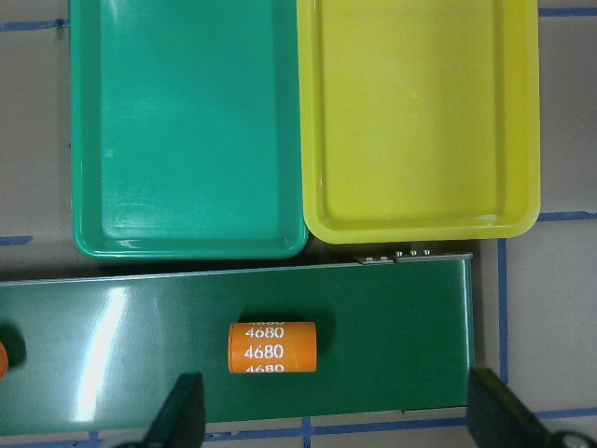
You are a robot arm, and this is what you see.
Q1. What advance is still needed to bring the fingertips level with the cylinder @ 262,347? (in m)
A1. 0.244m.

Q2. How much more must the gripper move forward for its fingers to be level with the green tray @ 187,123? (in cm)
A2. 34.3cm.

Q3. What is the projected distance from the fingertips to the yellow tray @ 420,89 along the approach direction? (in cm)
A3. 35.8cm.

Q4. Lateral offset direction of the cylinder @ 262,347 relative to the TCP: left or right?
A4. Left.

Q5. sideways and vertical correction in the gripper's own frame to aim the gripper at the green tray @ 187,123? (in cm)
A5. Left: 14.1cm, up: 14.1cm.

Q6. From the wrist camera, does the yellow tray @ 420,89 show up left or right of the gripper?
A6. Right.

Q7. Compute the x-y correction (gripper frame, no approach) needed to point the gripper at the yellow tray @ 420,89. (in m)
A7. Right: 0.126m, up: 0.183m.

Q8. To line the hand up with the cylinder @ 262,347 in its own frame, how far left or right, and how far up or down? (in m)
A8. Left: 0.049m, down: 0.082m.

